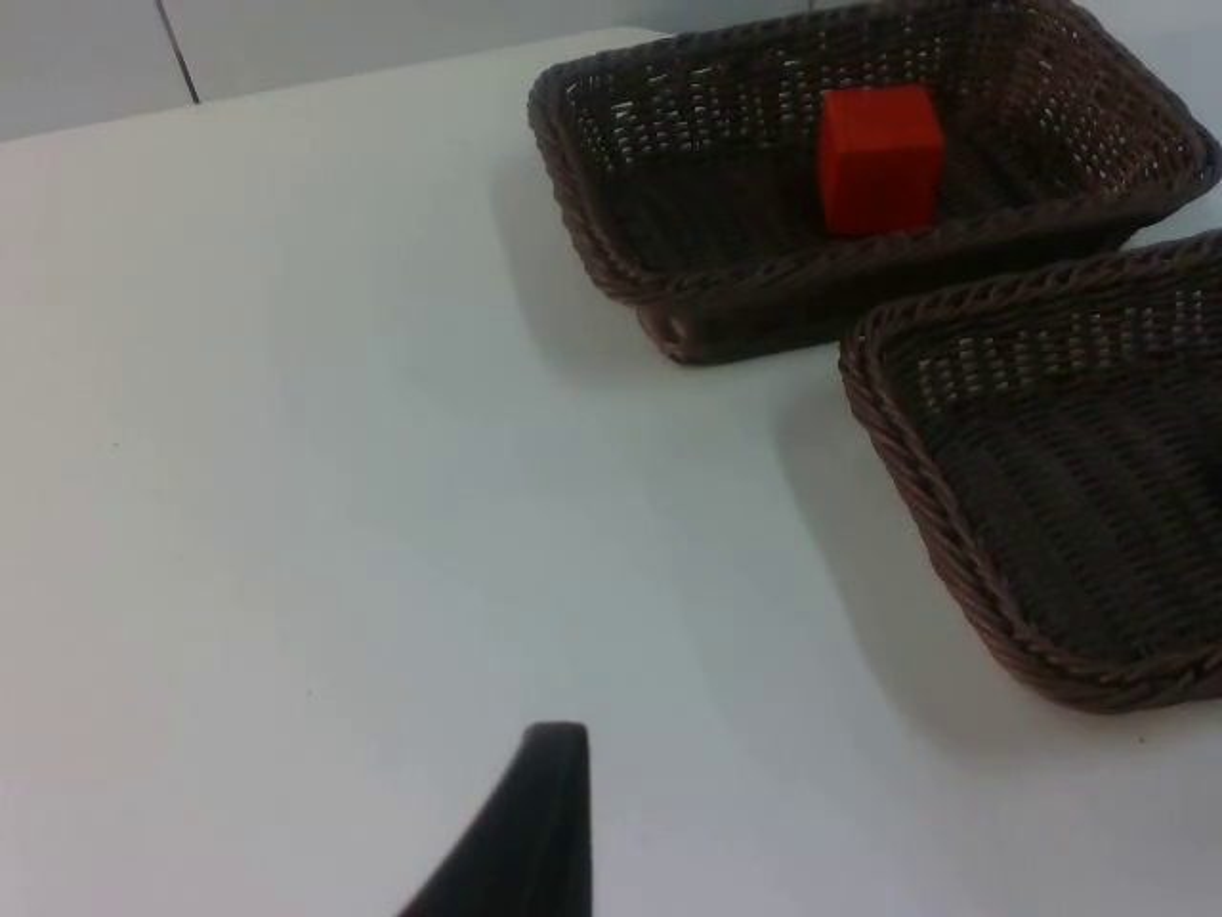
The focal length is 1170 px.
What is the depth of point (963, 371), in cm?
49.7
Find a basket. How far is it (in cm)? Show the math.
Position in the image: (676, 142)
Edges: (570, 229), (1171, 94)
Span in pixels = √((1171 - 570)² + (229 - 94)²) = 616 px
Actual span ≈ 29.5 cm
Depth = focal length × actual span / span in pixels = 1170 × 29.5 / 616 = 56.0 cm
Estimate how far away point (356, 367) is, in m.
0.56
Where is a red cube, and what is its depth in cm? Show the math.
Position in the image: (881, 134)
Edges: (818, 164), (943, 156)
Span in pixels = √((943 - 818)² + (164 - 156)²) = 125 px
Actual span ≈ 5.8 cm
Depth = focal length × actual span / span in pixels = 1170 × 5.8 / 125 = 54.3 cm
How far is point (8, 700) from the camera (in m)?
0.46
